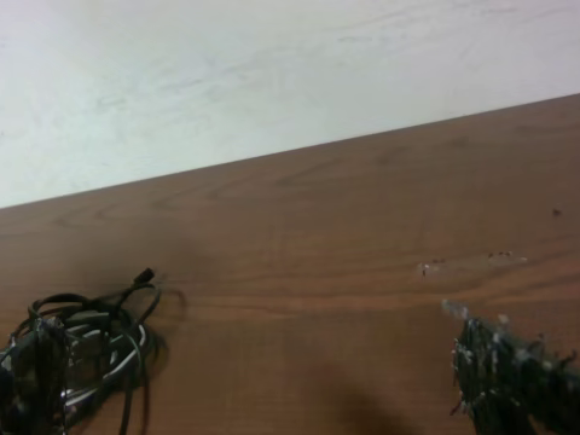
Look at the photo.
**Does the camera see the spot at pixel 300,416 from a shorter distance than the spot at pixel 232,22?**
yes

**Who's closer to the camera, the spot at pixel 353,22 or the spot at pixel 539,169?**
spot at pixel 539,169

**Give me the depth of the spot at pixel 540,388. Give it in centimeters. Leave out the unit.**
6.7

